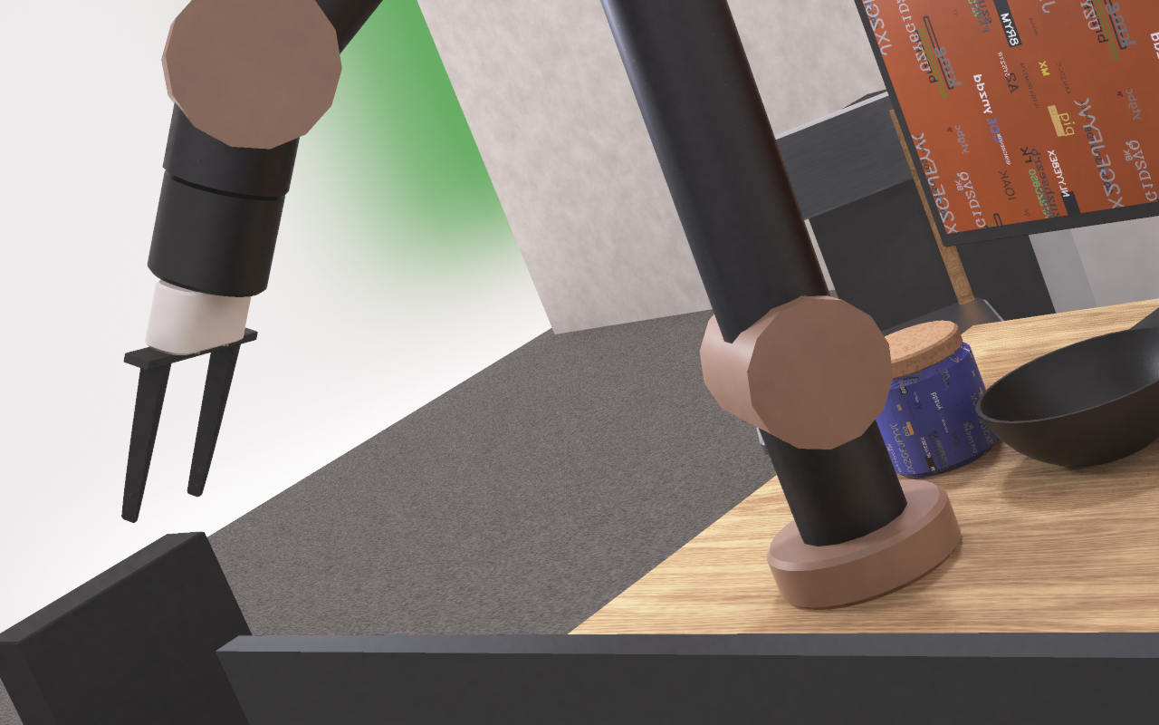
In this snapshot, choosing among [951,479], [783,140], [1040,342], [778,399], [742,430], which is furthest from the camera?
[742,430]

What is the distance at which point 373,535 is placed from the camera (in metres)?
5.416

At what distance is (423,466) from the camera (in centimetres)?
594.8

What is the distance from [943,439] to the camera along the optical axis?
145.7 cm

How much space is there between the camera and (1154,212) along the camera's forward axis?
153.1 cm

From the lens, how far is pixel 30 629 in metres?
3.800

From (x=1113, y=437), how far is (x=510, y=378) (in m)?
5.363

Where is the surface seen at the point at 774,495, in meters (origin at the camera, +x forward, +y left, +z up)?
(1.575, -0.154, -0.105)

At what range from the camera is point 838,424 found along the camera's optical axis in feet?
4.185

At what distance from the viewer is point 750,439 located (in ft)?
16.001

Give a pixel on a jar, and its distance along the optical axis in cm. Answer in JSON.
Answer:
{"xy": [933, 402], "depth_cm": 145.1}

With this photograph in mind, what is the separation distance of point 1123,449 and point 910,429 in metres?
0.175

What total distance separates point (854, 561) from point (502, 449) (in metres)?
4.502

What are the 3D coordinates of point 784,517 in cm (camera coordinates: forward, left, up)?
(151.5, -15.5, -11.8)

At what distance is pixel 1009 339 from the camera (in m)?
1.730

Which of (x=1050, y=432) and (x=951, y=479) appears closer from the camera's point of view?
(x=1050, y=432)

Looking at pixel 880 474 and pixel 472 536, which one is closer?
pixel 880 474

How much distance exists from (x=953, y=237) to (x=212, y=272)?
0.751 metres
